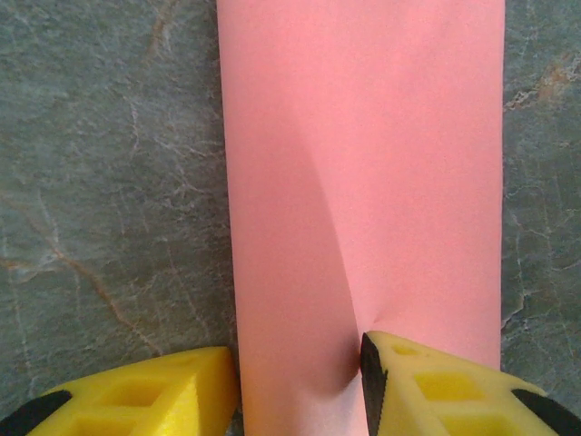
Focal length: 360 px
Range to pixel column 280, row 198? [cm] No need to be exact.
It's 8 centimeters away.
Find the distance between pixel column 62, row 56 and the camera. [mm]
I'd estimate 74 millimeters.
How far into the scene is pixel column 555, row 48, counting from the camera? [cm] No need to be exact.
It's roughly 12 centimeters from the lens.
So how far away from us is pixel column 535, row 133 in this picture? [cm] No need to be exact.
About 12 centimeters from the camera.
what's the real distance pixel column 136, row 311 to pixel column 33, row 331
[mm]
Roughly 21 millimeters.
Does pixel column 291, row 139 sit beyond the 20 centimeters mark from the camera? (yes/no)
no
